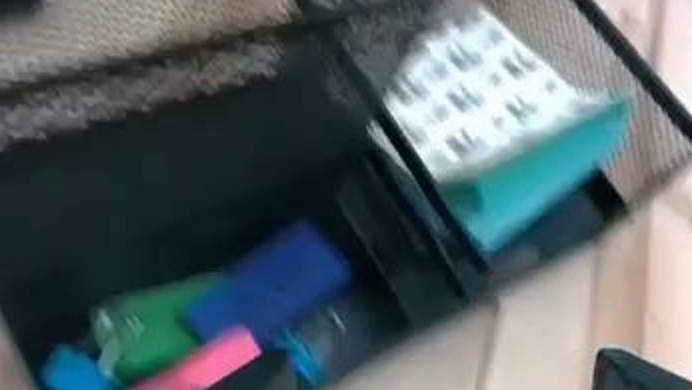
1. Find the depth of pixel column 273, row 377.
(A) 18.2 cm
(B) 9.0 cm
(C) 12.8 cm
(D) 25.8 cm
(B)
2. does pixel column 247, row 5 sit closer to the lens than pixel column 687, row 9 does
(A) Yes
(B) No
(A)
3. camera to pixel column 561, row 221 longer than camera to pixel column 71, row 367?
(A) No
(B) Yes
(B)
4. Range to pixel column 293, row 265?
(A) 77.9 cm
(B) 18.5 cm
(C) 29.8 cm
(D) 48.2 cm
(B)
